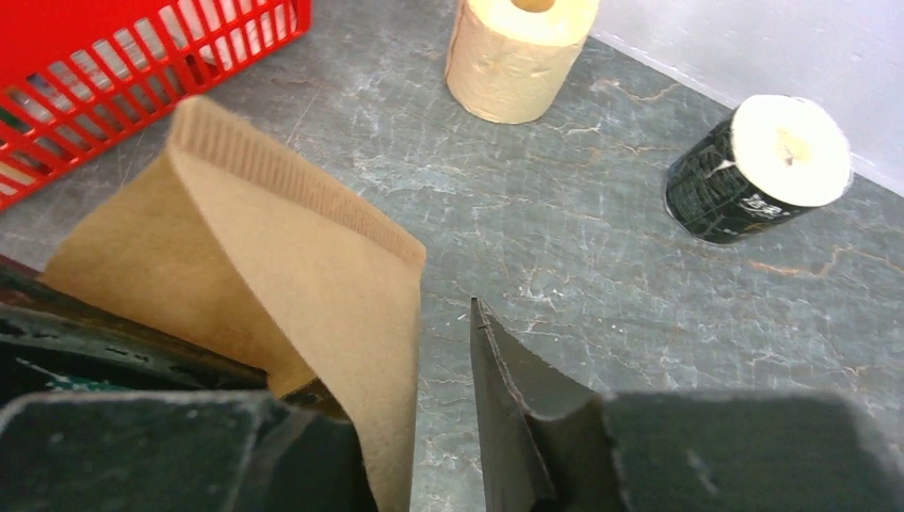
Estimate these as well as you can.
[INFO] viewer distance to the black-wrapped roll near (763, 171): 35 cm
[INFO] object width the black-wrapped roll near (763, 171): 10 cm
